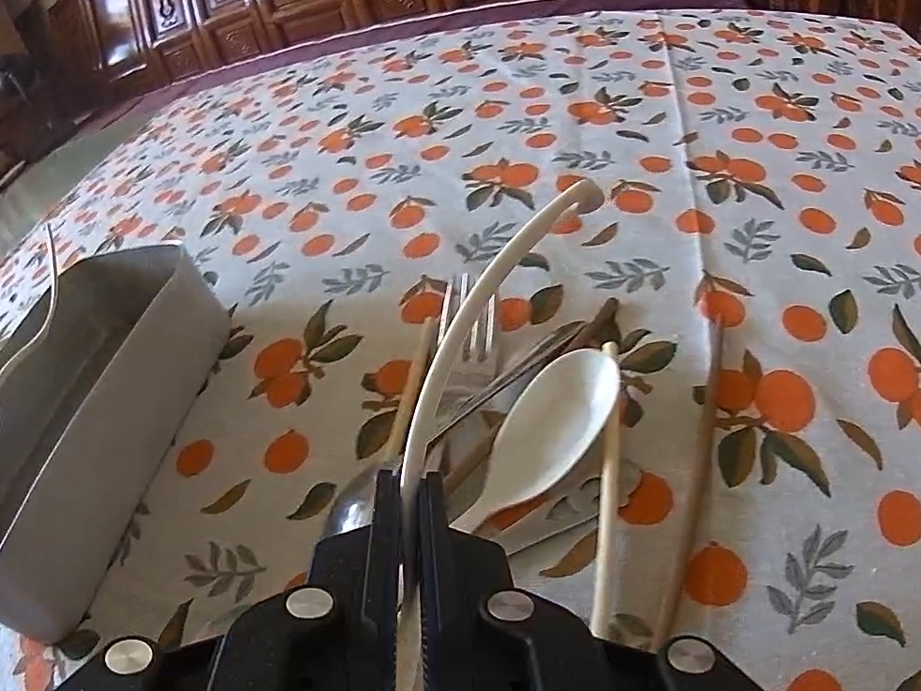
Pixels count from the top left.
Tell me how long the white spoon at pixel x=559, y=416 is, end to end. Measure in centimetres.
Maybe 7.2 centimetres.
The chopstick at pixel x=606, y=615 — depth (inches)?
That's 6.0 inches.
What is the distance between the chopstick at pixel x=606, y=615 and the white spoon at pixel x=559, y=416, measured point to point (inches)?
~2.8 inches
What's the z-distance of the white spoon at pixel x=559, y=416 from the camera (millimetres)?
Somewhere near 195 millimetres.
